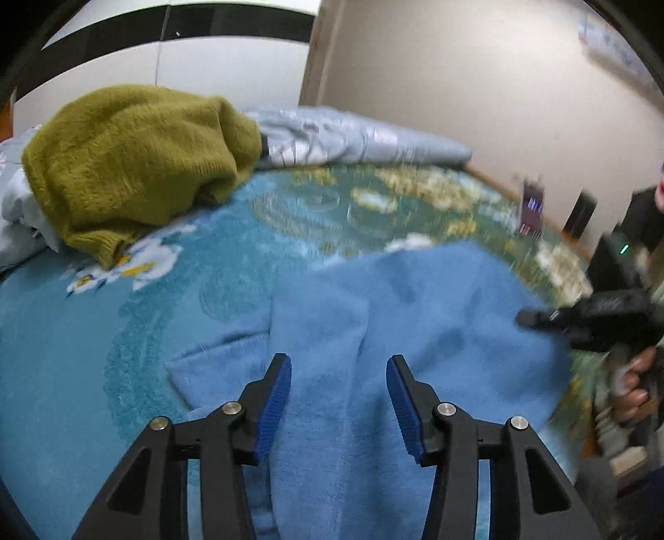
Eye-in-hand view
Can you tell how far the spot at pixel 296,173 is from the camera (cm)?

I'd say 44.8 cm.

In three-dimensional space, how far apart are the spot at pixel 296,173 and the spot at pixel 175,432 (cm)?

roughly 47.3 cm

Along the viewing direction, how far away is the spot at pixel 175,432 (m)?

Estimated at 0.063 m.

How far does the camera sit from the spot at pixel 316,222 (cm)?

Roughly 32.8 cm from the viewpoint.

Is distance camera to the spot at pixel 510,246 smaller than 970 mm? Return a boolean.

True

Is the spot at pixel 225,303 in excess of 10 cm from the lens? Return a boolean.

True

